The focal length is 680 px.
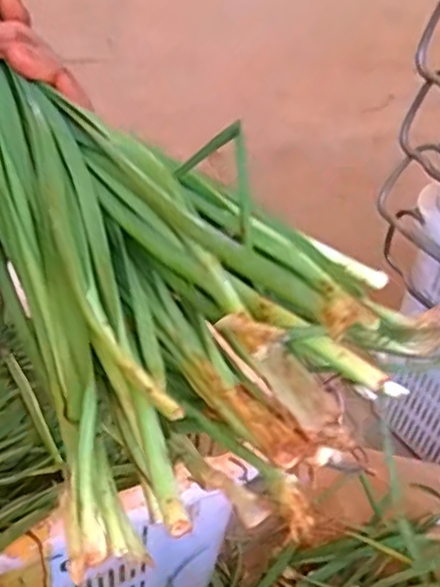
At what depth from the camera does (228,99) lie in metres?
2.069

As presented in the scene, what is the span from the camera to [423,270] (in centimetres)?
94.1

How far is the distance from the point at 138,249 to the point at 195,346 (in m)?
0.049

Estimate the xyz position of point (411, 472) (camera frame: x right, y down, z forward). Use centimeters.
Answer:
(24.6, 23.4, 88.6)

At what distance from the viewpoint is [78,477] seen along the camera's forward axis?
0.746ft

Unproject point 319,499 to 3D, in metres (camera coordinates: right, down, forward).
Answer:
(0.134, 0.277, 0.897)

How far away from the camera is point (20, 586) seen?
1.644 feet

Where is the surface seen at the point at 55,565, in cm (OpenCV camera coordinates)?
(-13.4, 22.2, 51.3)

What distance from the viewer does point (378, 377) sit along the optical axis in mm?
247

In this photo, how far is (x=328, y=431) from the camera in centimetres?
24.0

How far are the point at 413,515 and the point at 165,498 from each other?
2.304 feet

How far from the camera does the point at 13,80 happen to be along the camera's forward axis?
0.323 m

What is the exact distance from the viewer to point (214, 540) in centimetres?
62.2

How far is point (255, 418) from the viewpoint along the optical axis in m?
0.234

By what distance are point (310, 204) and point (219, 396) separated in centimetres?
151.9
